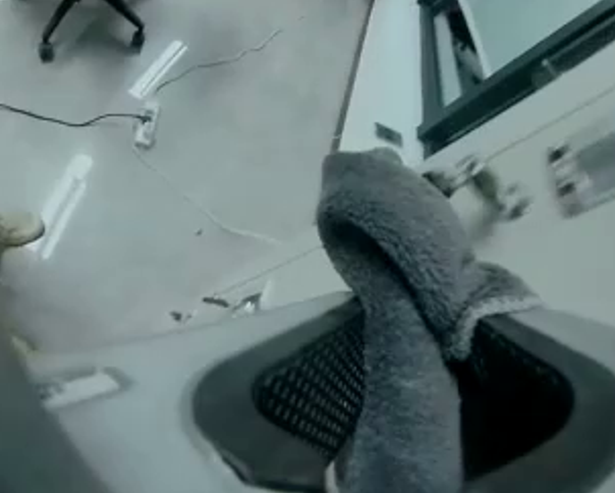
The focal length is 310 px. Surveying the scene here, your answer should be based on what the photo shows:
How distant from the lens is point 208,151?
1236 millimetres

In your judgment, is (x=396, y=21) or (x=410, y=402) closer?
(x=410, y=402)

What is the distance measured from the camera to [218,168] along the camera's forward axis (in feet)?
4.070

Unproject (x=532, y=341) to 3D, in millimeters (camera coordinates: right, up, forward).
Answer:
(54, -28, 67)

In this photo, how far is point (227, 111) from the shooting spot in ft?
4.305

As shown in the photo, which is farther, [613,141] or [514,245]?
[514,245]

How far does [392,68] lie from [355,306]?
1831 millimetres

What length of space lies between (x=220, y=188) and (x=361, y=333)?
47.33 inches

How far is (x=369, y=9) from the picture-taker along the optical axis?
2.180m

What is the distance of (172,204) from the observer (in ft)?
3.705

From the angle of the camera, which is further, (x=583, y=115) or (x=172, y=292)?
(x=172, y=292)

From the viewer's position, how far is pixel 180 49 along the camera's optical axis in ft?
4.117

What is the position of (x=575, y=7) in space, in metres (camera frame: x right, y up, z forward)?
(1.169, 1.033, 0.734)

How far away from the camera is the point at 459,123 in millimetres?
1249

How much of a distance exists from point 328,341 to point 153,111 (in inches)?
51.46

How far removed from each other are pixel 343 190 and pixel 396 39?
2142 millimetres

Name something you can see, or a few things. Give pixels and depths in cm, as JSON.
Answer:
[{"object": "grey cloth", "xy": [396, 288], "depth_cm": 9.7}]

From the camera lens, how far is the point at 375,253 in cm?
10.0
